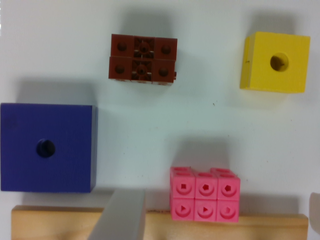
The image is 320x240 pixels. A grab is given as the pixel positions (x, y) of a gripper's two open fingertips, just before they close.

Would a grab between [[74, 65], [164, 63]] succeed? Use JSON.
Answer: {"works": false, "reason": "finger_hits_object"}

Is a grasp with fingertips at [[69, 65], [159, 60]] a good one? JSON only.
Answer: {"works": false, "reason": "finger_hits_object"}

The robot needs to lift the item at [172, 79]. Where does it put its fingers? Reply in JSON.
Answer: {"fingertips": [[141, 95], [145, 30]]}

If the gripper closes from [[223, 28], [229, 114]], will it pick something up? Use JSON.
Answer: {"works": false, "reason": "slips"}

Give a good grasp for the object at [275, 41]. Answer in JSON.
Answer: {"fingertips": [[232, 61], [308, 68]]}

